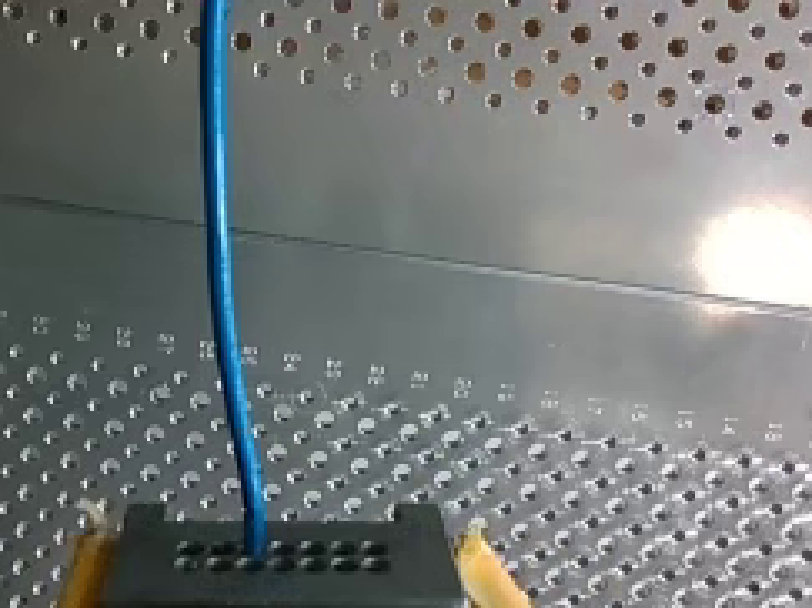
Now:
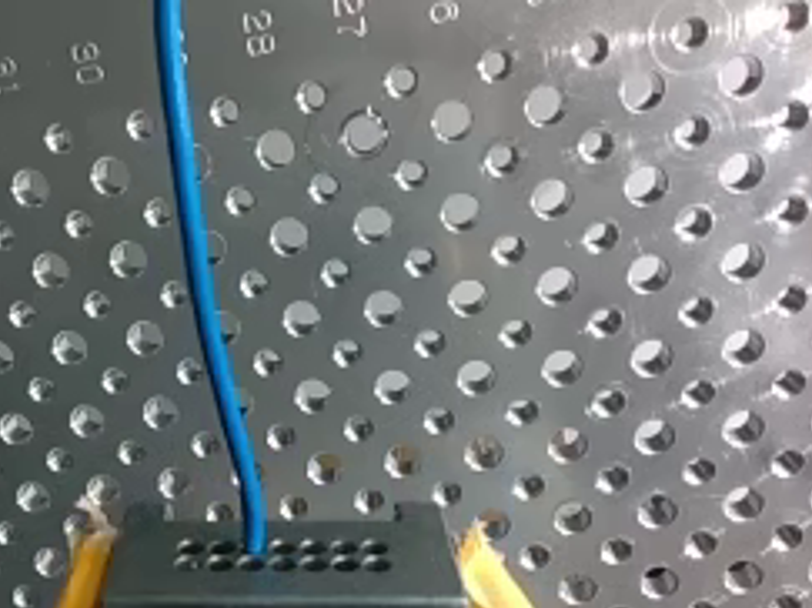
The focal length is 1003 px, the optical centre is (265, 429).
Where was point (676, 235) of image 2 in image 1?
[287, 477]
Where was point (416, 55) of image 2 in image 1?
[189, 367]
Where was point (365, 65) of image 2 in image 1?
[166, 364]
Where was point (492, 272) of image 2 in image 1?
[203, 470]
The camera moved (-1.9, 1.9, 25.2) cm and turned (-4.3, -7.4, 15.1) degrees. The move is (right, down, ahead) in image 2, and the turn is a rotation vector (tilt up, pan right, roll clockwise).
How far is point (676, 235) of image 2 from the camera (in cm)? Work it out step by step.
In image 1: (287, 477)
Lens distortion: small
With the camera's turn undone = (287, 477) rotated by (4.3, 7.4, -15.1) degrees = (418, 378)
Parallax in x = 418 − 676 = -258 px
Pixels from centre = 418 − 265 = 153 px
Depth = (focal length × move right − pixels from centre × move ahead) ÷ parallax = (1003 × (-1.9) − 153 × 25.2) ÷ (-258) = (-1905.7 − 3855.6) ÷ (-258) = -5761.3 ÷ (-258) = 22.3 cm
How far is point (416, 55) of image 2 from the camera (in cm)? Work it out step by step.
In image 1: (189, 367)
Lens distortion: small
With the camera's turn undone = (189, 367) rotated by (4.3, 7.4, -15.1) degrees = (294, 297)
Parallax in y = 297 − 55 = 242 px
Pixels from centre = 297 − 429 = -132 px
Depth = (focal length × move down − pixels from centre × move ahead) ÷ parallax = (1003 × 1.9 − (-132) × 25.2) ÷ 242 = (1905.7 − (-3326.4)) ÷ 242 = 5232.1 ÷ 242 = 21.6 cm
